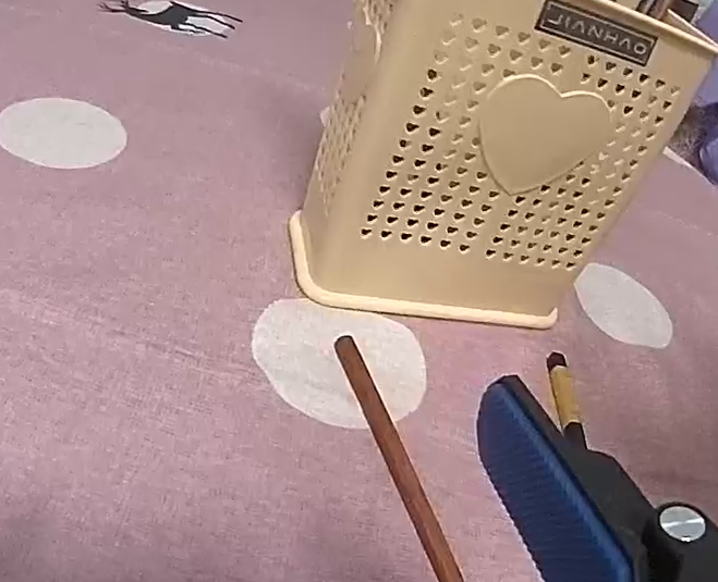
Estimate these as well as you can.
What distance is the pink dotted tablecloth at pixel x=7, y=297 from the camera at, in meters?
Around 0.222 metres.

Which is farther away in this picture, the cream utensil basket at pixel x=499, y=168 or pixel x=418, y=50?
The cream utensil basket at pixel x=499, y=168, I'd say.

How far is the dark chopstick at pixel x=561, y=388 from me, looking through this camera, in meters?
Around 0.284 metres.

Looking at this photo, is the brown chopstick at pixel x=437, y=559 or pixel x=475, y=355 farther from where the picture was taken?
Probably pixel x=475, y=355.

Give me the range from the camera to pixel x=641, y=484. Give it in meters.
Close to 0.260 metres.

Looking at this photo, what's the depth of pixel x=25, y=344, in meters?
0.211 metres, roughly.

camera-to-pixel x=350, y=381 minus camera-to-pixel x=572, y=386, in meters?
Approximately -0.041 metres.

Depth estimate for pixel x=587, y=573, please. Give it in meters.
That's 0.076 metres.

